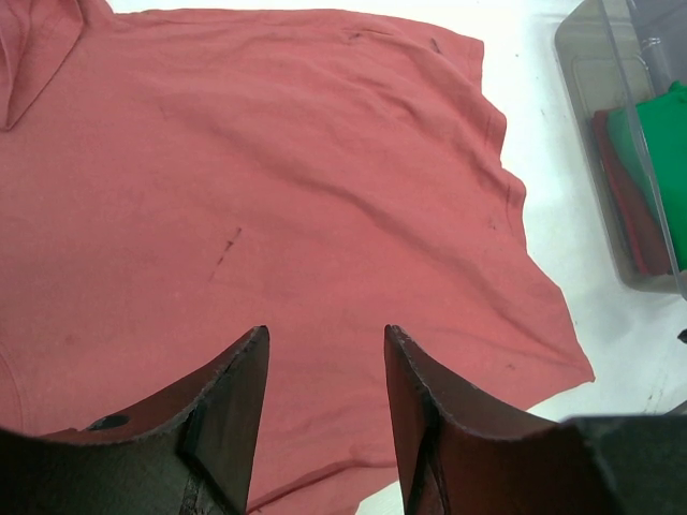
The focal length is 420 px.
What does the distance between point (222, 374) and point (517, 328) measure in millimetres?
426

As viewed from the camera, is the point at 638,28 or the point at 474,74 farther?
the point at 638,28

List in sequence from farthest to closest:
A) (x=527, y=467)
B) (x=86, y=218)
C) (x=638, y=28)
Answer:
(x=638, y=28) > (x=86, y=218) > (x=527, y=467)

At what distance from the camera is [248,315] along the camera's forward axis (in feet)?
1.14

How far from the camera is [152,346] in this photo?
313 millimetres

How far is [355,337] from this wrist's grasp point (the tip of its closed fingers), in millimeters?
239

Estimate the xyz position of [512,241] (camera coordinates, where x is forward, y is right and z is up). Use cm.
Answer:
(47.0, 18.3, 2.2)

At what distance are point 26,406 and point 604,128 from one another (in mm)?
677

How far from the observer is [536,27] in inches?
22.09

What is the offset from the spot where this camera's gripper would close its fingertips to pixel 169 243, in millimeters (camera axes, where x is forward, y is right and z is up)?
(181, -135, 39)

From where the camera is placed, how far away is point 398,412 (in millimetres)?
112

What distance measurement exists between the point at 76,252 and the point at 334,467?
266 millimetres

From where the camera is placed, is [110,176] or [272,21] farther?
[272,21]

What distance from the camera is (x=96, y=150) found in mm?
316

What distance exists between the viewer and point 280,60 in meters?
0.39

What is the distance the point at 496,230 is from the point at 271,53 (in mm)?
298

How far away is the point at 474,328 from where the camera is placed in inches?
17.28

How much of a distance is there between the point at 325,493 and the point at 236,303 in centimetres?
17.5

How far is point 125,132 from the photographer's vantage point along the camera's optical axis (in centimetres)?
32.6

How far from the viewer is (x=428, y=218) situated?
433 millimetres

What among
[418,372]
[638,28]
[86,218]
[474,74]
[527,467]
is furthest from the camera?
[638,28]

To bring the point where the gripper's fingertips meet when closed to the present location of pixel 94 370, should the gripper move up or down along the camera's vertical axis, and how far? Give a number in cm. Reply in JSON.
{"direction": "down", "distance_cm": 5.3}

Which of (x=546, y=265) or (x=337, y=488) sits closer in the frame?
(x=337, y=488)

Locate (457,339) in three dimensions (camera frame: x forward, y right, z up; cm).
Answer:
(42.7, 11.0, -8.0)

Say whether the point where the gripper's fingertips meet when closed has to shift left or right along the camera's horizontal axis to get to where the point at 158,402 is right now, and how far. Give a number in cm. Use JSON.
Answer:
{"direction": "left", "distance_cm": 3.0}

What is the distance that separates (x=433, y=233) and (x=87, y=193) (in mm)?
308

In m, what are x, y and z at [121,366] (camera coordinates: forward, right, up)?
(0.301, -0.166, -0.077)
